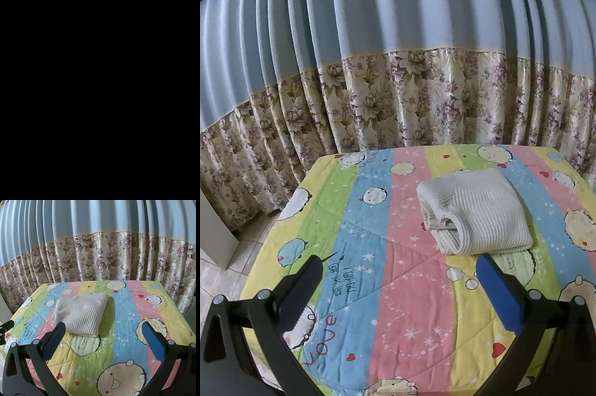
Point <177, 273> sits 58.1 cm from the camera.
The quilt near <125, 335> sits 31.9 cm from the camera.
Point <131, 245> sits 71.0 cm from the camera.
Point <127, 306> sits 45.7 cm from the camera.
